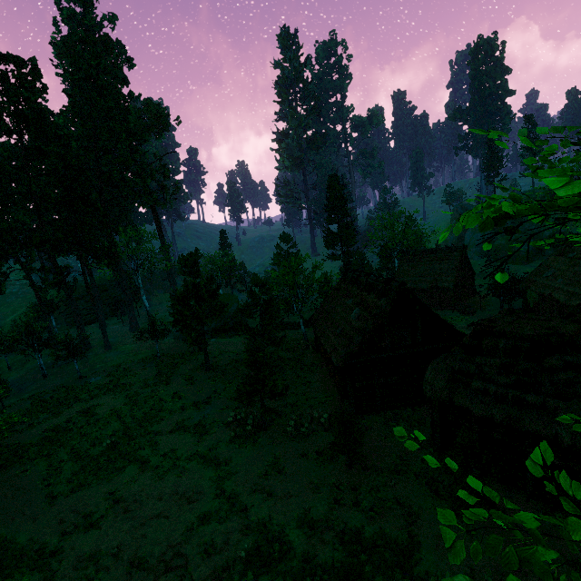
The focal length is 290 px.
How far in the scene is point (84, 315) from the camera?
5531 centimetres

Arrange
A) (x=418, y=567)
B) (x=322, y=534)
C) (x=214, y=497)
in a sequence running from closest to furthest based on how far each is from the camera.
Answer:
(x=418, y=567), (x=322, y=534), (x=214, y=497)

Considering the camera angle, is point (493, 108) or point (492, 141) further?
point (493, 108)

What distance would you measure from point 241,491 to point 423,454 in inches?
370

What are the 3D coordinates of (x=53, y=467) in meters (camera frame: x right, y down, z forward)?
(-13.89, 10.39, 17.00)

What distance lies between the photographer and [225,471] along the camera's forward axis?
15.6m

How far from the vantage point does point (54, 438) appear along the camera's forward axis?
63.0 ft

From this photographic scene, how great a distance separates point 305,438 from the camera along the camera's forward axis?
1742 centimetres

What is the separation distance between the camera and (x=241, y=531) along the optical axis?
1218cm

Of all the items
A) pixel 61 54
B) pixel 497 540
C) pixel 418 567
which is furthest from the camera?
pixel 61 54

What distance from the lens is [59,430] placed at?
20047 millimetres

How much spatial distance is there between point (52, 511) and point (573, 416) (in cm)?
2104

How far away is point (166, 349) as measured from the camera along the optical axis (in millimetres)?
37438

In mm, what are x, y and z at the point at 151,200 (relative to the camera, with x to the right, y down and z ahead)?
(-22740, -14740, 47406)

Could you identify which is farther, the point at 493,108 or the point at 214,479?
the point at 493,108

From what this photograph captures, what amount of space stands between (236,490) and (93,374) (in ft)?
83.7

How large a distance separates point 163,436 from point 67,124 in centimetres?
4928

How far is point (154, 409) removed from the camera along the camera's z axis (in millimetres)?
22469

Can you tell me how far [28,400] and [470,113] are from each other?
108m

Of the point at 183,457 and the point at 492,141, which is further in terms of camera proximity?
the point at 492,141

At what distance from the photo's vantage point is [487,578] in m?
9.49

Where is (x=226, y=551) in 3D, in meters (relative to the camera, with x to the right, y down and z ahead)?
(-2.52, 10.29, 11.45)

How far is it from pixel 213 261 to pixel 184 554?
1713 inches
